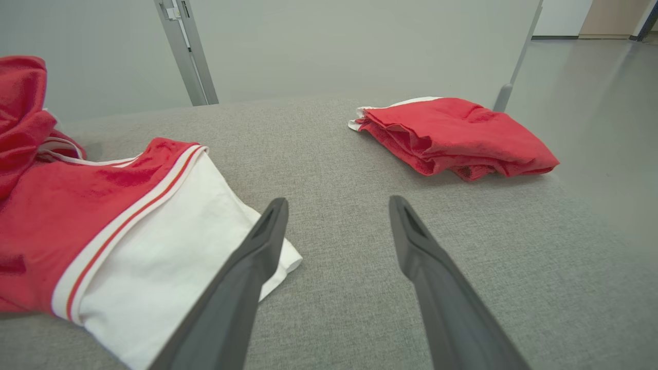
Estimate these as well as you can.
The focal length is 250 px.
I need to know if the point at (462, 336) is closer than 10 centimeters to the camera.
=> yep
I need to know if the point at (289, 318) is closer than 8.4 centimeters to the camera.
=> nope
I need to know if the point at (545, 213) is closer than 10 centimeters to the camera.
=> nope
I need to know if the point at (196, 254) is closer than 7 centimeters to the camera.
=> nope
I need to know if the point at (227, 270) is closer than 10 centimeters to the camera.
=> yep
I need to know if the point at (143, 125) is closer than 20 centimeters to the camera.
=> nope
